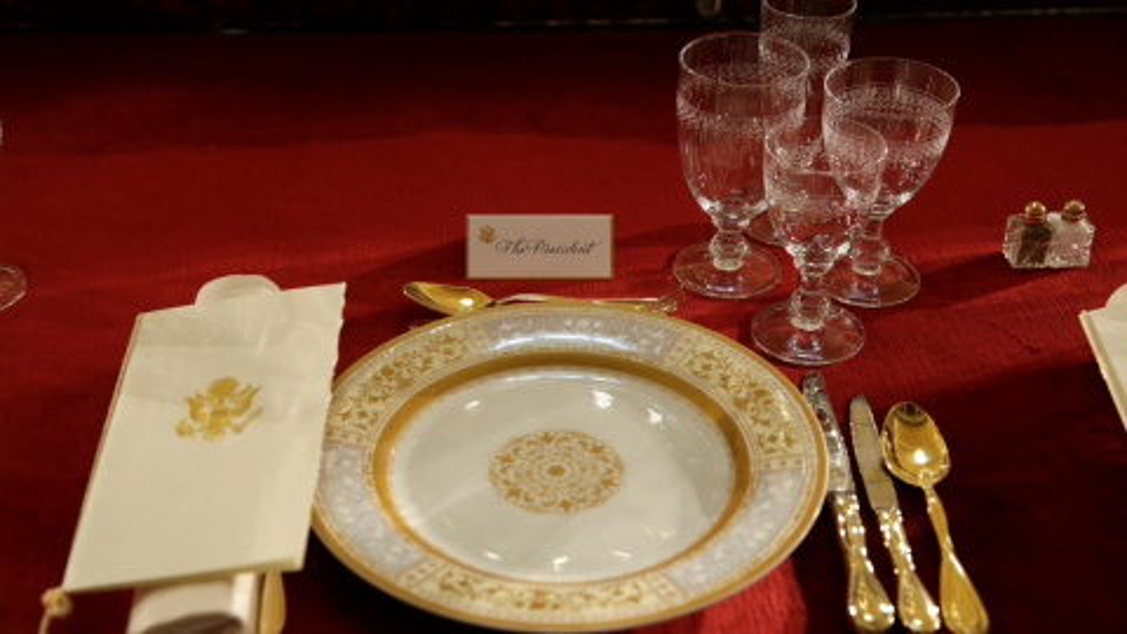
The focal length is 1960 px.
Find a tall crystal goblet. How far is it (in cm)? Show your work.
Pixel: (733, 151)
Edges: (719, 297), (743, 34)
Span in pixels = √((743 − 719)² + (297 − 34)²) = 264 px
Actual span ≈ 17.1 cm
Depth = focal length × actual span / span in pixels = 1960 × 17.1 / 264 = 127.0 cm
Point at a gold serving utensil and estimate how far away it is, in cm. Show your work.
Pixel: (480, 299)
Edges: (405, 294), (675, 306)
Span in pixels = √((675 − 405)² + (306 − 294)²) = 270 px
Actual span ≈ 17.5 cm
Depth = focal length × actual span / span in pixels = 1960 × 17.5 / 270 = 127.0 cm
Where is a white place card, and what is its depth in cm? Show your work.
Pixel: (538, 247)
Edges: (466, 247), (611, 245)
Span in pixels = √((611 − 466)² + (247 − 245)²) = 145 px
Actual span ≈ 9.7 cm
Depth = focal length × actual span / span in pixels = 1960 × 9.7 / 145 = 131.1 cm
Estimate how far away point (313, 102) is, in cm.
158.2
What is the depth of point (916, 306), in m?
1.295
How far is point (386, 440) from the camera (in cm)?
112.2
